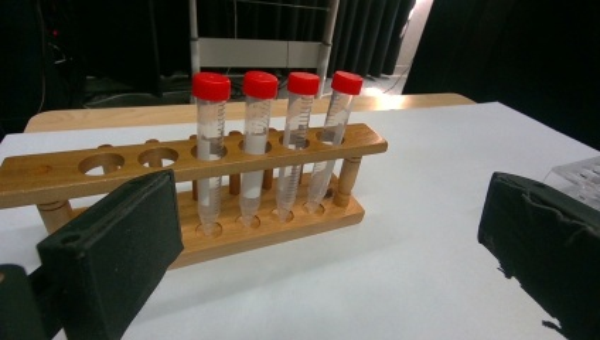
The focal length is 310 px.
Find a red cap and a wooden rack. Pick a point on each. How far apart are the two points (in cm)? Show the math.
Red cap: at (211, 84), depth ~ 16.8 cm
Wooden rack: at (47, 179), depth ~ 15.6 cm
Difference in the image plane ~ 9.6 cm
Depth difference = 16.8 - 15.6 = 1.2 cm
Total distance = sqrt(difference in the image plane**2 + depth difference**2) = sqrt(9.6**2 + 1.2**2) = 9.7 cm
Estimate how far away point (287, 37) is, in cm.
210.9
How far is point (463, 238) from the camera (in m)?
0.289
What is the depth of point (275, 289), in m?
0.218
